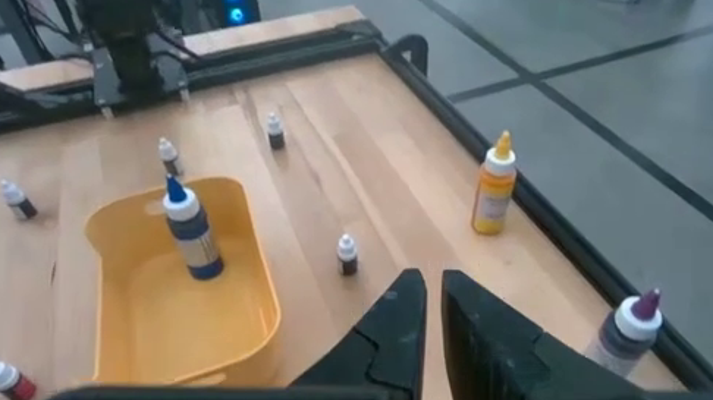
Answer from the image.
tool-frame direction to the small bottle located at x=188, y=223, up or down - down
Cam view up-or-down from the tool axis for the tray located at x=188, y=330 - down
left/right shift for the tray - left: 185 mm
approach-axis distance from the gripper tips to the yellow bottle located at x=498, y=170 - 345 mm
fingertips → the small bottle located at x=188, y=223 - 354 mm
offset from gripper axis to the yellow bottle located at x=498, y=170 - right: 97 mm, then down: 58 mm
